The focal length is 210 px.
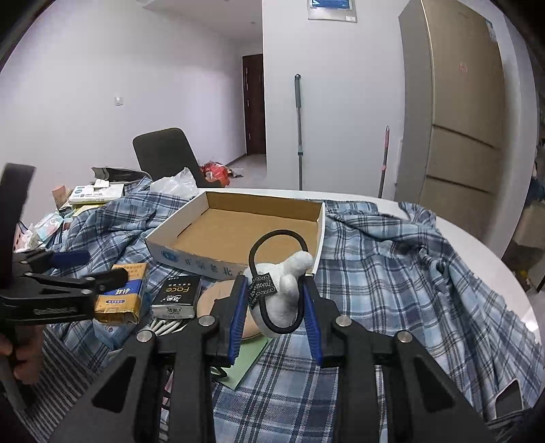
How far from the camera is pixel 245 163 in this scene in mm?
3752

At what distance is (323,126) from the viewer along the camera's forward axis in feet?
4.08

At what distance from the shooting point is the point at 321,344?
2.65 inches

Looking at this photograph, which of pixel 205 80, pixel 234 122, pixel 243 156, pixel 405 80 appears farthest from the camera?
pixel 243 156

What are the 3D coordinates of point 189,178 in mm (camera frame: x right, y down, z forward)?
(-227, -137, 537)

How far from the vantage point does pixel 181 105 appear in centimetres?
208.9

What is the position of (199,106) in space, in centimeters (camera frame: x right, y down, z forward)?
(-99.8, -169.0, 244.7)

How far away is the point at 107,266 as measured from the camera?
265mm

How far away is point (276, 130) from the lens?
1341mm

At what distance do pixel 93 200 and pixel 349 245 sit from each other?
0.61 metres

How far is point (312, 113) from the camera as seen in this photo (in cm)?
122.2

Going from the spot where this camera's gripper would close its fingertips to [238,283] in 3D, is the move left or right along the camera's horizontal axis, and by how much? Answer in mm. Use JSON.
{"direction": "left", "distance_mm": 19}

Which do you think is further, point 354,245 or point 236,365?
point 354,245

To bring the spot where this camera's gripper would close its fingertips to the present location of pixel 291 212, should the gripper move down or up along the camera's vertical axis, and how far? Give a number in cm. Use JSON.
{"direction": "up", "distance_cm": 6.5}

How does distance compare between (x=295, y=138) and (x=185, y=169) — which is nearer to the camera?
(x=185, y=169)

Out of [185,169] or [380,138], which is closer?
[185,169]

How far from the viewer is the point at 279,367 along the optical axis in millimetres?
163

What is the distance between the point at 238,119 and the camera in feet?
11.97

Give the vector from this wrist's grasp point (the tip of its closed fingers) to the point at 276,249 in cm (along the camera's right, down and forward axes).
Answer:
(0.7, -0.4, 18.6)

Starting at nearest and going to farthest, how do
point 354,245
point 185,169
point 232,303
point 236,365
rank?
point 232,303
point 236,365
point 354,245
point 185,169

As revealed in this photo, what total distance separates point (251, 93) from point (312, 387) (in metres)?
4.42

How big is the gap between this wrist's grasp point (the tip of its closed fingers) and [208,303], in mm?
106

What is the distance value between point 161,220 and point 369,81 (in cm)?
139.9

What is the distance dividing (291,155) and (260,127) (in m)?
2.90

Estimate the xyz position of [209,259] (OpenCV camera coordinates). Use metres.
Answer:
(-0.073, 0.037, 0.238)

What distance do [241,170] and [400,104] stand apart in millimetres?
2684

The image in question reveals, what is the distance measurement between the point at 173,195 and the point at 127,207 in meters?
0.11
